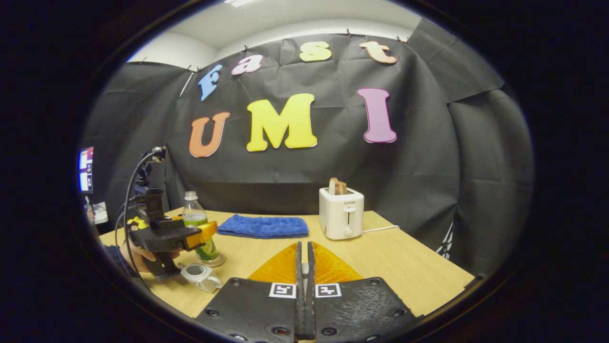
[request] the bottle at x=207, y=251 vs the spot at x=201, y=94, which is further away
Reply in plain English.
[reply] The spot at x=201, y=94 lies farther out.
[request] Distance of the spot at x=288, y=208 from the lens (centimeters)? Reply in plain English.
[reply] I'd say 70.3 centimeters.
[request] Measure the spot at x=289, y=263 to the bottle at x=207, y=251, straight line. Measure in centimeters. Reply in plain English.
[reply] I get 31.7 centimeters.
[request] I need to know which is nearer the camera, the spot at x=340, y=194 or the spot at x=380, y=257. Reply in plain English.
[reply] That's the spot at x=380, y=257.
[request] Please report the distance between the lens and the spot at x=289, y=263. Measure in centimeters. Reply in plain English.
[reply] Around 9.5 centimeters.
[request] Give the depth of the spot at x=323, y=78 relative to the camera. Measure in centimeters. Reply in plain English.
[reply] The camera is 67.5 centimeters from the spot at x=323, y=78.
